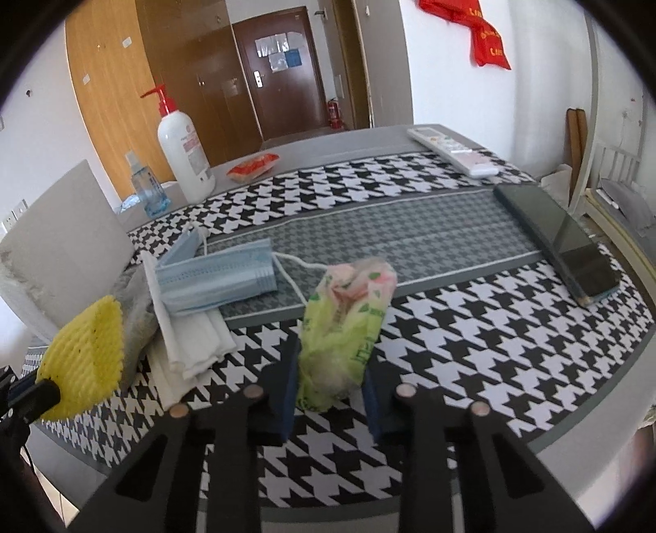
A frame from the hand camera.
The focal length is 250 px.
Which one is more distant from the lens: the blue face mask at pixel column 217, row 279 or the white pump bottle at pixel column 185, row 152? white pump bottle
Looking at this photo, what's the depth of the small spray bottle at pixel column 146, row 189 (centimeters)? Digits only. 32.2
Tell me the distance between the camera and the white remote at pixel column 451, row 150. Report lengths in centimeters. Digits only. 27.4
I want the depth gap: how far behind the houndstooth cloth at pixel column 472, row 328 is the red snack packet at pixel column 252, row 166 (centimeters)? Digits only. 19.1
